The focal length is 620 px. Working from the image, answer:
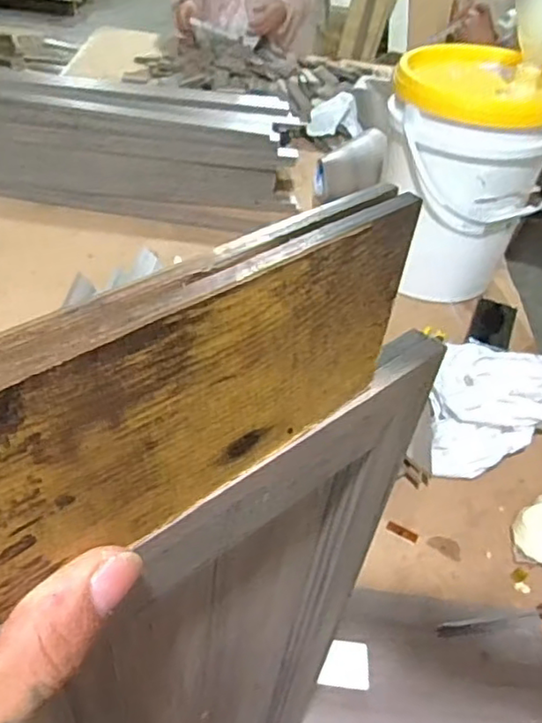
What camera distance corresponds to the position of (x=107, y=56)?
2.04 meters

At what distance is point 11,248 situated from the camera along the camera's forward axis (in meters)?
1.22

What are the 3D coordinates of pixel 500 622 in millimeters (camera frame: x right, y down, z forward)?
(284, 324, 746)

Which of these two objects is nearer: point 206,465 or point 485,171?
point 206,465

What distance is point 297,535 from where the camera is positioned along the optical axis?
0.29 m

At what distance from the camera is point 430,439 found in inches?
36.29

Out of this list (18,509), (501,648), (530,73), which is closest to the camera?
(18,509)

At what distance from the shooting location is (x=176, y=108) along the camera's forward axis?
1.49 metres

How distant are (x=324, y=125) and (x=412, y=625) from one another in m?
1.38

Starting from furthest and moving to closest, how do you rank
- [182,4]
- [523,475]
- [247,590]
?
[182,4], [523,475], [247,590]

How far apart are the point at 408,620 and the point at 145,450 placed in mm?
673

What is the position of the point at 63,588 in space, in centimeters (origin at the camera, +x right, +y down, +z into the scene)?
(-5.3, 5.7, 14.9)

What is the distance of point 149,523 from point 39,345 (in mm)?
72

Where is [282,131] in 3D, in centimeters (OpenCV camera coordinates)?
(2.4, -51.4, 147.0)

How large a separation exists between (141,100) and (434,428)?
1.04 m

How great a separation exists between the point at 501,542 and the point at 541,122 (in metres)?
0.71

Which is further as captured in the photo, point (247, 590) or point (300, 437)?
point (247, 590)

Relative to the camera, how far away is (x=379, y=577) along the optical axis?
79.1 cm

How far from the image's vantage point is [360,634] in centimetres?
69.2

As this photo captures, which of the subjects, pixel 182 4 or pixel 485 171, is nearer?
pixel 485 171

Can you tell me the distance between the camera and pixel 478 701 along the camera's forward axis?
674 mm

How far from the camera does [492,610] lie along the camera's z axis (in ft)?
2.48

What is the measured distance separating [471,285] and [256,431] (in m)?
1.20
